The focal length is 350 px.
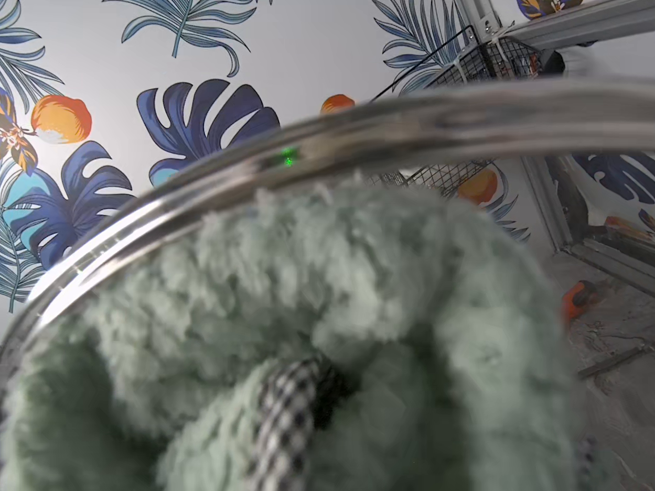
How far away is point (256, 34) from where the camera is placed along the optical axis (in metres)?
0.572

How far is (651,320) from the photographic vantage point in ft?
1.696

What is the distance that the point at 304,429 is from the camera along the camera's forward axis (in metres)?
0.062

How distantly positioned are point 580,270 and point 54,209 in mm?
939

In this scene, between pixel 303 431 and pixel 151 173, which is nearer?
pixel 303 431

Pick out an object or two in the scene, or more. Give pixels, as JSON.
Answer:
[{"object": "cloth", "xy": [266, 335]}]

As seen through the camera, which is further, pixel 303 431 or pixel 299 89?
pixel 299 89

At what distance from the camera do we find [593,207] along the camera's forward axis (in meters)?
0.687

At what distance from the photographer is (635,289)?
1.866 ft

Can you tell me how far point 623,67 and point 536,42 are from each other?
11.9 cm

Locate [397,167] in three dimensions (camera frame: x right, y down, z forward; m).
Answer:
(0.016, -0.016, 0.082)

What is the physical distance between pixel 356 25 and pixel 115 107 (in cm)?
41.0

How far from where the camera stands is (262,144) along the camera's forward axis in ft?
0.262

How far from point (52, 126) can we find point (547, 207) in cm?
91.3

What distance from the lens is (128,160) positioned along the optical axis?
23.48 inches

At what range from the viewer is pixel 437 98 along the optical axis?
3.28 inches

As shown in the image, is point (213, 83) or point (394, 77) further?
point (394, 77)

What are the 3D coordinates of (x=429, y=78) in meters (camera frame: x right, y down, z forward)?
(0.177, -0.270, 0.631)
